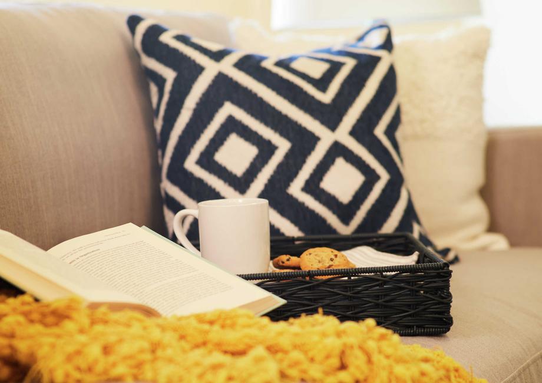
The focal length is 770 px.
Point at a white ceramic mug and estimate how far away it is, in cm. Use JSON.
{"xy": [231, 233], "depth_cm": 88.7}
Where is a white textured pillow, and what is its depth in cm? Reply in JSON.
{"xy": [428, 123], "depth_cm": 128.6}
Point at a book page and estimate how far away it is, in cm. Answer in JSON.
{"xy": [157, 271], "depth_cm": 80.9}
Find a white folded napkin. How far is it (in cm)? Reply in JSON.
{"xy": [373, 258], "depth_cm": 98.7}
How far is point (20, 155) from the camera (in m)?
0.961
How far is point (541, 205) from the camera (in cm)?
134.0
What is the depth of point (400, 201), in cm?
114.0
